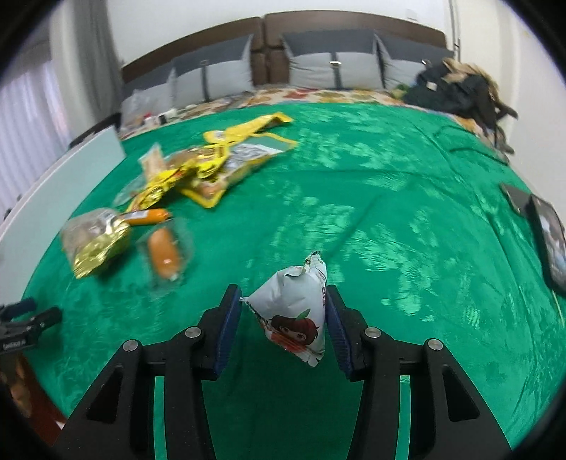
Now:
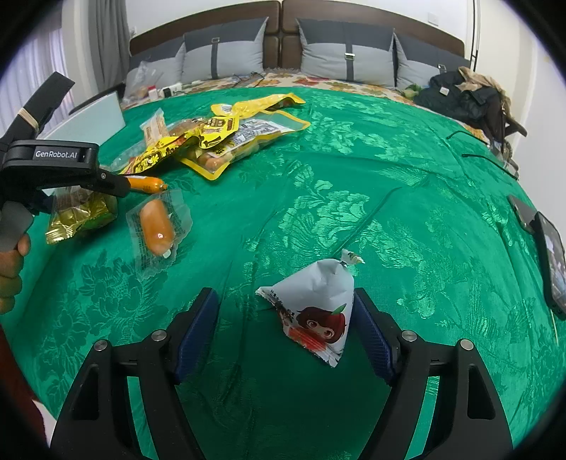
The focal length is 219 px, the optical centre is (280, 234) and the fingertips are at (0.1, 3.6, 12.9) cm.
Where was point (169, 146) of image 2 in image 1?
[169, 180]
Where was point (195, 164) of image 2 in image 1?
[193, 194]
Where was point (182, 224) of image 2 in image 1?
[187, 249]
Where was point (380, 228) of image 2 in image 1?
[364, 236]
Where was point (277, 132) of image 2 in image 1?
[266, 155]
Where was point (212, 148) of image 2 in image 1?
[208, 176]
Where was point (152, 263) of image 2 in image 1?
[162, 285]
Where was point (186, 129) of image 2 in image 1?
[183, 161]
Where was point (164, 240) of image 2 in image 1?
[171, 264]
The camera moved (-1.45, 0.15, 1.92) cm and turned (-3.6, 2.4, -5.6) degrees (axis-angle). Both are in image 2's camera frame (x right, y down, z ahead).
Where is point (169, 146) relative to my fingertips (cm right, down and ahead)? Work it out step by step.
Match in image 1: (169, 180)
Lens distortion: too large to triangulate
Estimated depth ≈ 21.0 cm
Right of the camera ≈ -12.6 cm
Down from the camera ≈ -9.9 cm
From the fingertips = (right, down, depth) − fingertips = (-12.6, -9.9, 21.0) − (0.1, 3.6, 12.9) = (-12.7, -13.5, 8.1) cm
Would closing now pinch that exact spot? no
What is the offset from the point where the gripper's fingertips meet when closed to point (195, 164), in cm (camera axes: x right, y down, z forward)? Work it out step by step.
Match in image 1: (193, 194)
Lens distortion: small
Corrected for the turn = (193, 194) rotated by (3.6, -2.4, 5.6) degrees = (186, 170)
Parallax in x = 186 − 195 = -9 px, too small to triangulate
Estimated depth ≈ 20.7 cm
Right of the camera ≈ -8.9 cm
Down from the camera ≈ -7.2 cm
From the fingertips = (right, down, depth) − fingertips = (-8.9, -7.2, 20.7) − (0.1, 3.6, 12.9) = (-9.0, -10.8, 7.8) cm
Would closing now pinch that exact spot? no
